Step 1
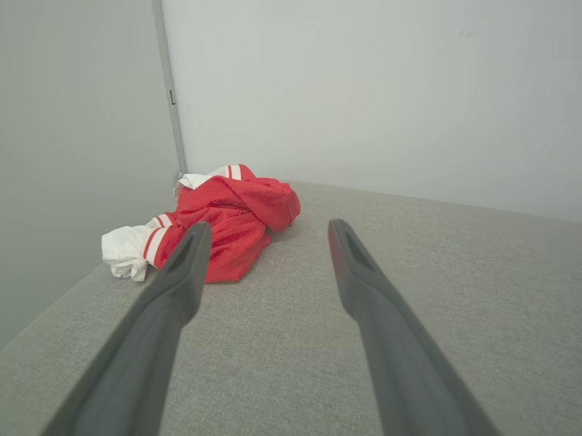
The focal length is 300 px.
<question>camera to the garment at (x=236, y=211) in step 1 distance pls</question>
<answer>31.7 cm</answer>
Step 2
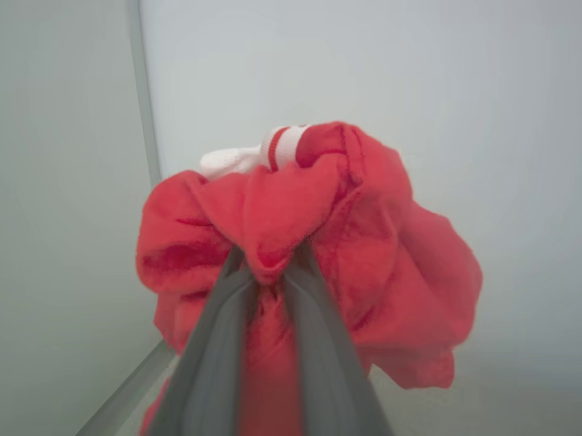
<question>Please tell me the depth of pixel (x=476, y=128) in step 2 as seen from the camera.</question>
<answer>44.2 cm</answer>
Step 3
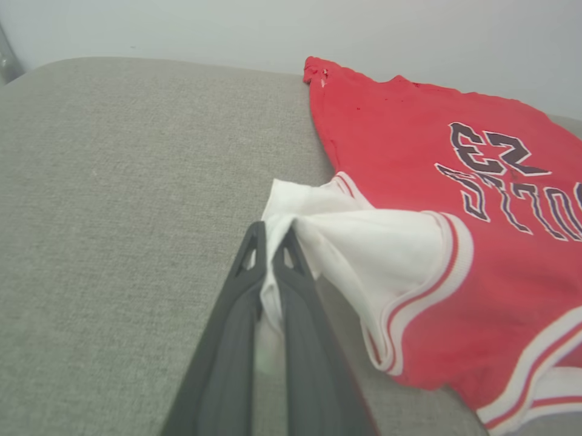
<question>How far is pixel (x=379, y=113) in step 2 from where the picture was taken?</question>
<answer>48.3 cm</answer>
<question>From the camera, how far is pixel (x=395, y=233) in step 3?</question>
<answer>11.6 cm</answer>
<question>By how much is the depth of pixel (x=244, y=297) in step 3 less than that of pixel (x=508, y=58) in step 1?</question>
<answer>44.9 cm</answer>
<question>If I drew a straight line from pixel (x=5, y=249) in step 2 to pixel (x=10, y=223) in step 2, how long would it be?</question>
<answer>3.6 cm</answer>
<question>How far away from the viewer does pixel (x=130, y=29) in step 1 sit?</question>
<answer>61.7 cm</answer>
